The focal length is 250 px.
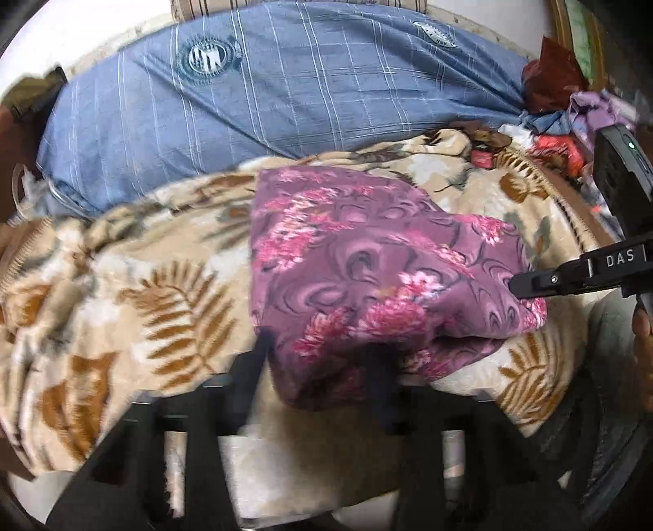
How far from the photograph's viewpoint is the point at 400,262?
0.118 m

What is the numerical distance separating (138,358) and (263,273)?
15.2 cm

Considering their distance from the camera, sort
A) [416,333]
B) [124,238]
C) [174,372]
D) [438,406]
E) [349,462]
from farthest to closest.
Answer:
[124,238]
[174,372]
[349,462]
[416,333]
[438,406]

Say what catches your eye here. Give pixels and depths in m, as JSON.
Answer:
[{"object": "beige leaf-print blanket", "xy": [163, 311], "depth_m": 0.211}]

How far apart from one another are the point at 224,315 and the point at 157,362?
75 millimetres

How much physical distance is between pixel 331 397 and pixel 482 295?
0.104 meters

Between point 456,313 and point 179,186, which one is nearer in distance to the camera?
point 456,313

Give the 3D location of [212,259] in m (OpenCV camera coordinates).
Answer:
(-0.111, -0.010, 0.260)

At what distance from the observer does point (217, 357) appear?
17.8 centimetres

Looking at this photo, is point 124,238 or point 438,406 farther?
point 124,238

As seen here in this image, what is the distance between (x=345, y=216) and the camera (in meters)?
0.171

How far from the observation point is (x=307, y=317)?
112 mm

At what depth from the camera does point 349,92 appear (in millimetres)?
435

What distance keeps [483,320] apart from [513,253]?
0.254ft

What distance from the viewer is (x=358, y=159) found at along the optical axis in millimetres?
434

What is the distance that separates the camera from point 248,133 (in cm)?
43.3

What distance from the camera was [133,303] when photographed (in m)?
0.218

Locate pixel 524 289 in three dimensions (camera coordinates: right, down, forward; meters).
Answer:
(0.147, 0.015, 0.132)
